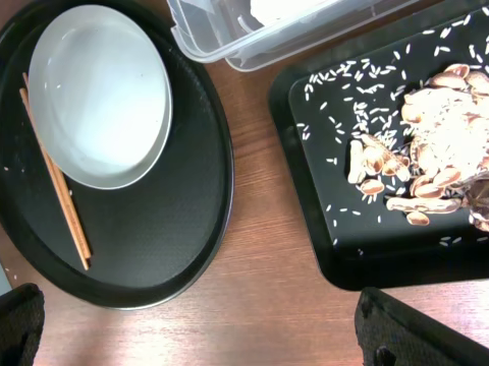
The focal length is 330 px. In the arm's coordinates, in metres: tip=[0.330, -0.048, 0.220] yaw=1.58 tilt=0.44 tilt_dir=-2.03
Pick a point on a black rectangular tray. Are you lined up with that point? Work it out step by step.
Black rectangular tray: pixel (387, 253)
Going straight down, the gripper lands at: (293, 173)
Offset right in the image ≈ 0.081 m
Offset up in the image ≈ -0.069 m
Image right, in the arm's axes = (cos(yaw), sin(yaw)) = (cos(1.58), sin(1.58)) = (-0.009, 1.000)
Image up, in the arm's axes = (-sin(yaw), cos(yaw)) = (-1.000, -0.009)
Move = offset right × image right + offset up × image up = 0.081 × (-0.009, 1.000) + (-0.069) × (-1.000, -0.009) = (0.068, 0.082) m
Target = tip + move = (0.330, -0.048) + (0.068, 0.082) = (0.398, 0.034) m
Length of the move = √(0.068² + 0.082²) = 0.107 m
Lined up (within 0.02 m)? 0.107 ≥ 0.02, so no
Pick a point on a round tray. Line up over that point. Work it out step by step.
Round tray: pixel (154, 223)
Going straight down, the gripper lands at: (293, 173)
Offset right in the image ≈ -0.152 m
Offset up in the image ≈ -0.077 m
Image right, in the arm's axes = (cos(yaw), sin(yaw)) = (cos(1.58), sin(1.58)) = (-0.009, 1.000)
Image up, in the arm's axes = (-sin(yaw), cos(yaw)) = (-1.000, -0.009)
Move = offset right × image right + offset up × image up = -0.152 × (-0.009, 1.000) + (-0.077) × (-1.000, -0.009) = (0.078, -0.151) m
Target = tip + move = (0.330, -0.048) + (0.078, -0.151) = (0.408, -0.199) m
Length of the move = √(0.078² + (-0.151)²) = 0.170 m
Lined up already (within 0.02 m)? 0.170 ≥ 0.02, so no
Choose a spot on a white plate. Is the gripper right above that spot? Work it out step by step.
White plate: pixel (100, 87)
Going straight down, the gripper lands at: (293, 173)
Offset right in the image ≈ -0.213 m
Offset up in the image ≈ 0.072 m
Image right, in the arm's axes = (cos(yaw), sin(yaw)) = (cos(1.58), sin(1.58)) = (-0.009, 1.000)
Image up, in the arm's axes = (-sin(yaw), cos(yaw)) = (-1.000, -0.009)
Move = offset right × image right + offset up × image up = -0.213 × (-0.009, 1.000) + 0.072 × (-1.000, -0.009) = (-0.070, -0.214) m
Target = tip + move = (0.330, -0.048) + (-0.070, -0.214) = (0.260, -0.262) m
Length of the move = √((-0.070)² + (-0.214)²) = 0.225 m
Lined up (within 0.02 m)? 0.225 ≥ 0.02, so no
